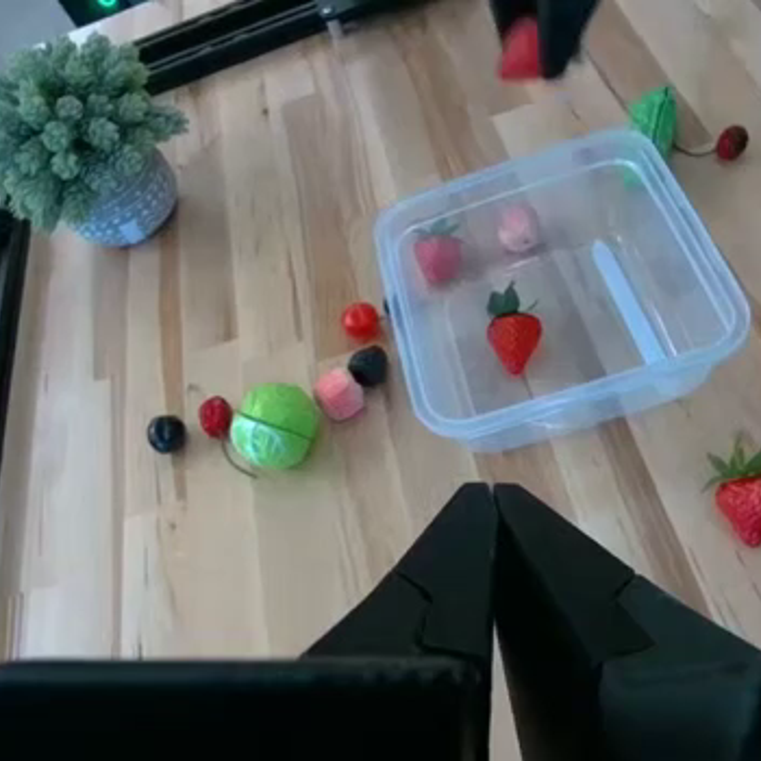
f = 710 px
Input: Could you estimate how far the large bright green fruit seen at (275, 422) is from the camera? (Unit: cm) Return JSON.
Output: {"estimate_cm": 40.4}
Input: Find the distance between the strawberry seen at (516, 329) and the camera. (Unit: cm) Return JSON.
Output: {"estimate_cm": 41.4}
Input: Roughly how far is the strawberry seen at (516, 329) from the large bright green fruit seen at (275, 422) in the actual scene? (Unit: cm) Return JSON.
Output: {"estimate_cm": 15.0}
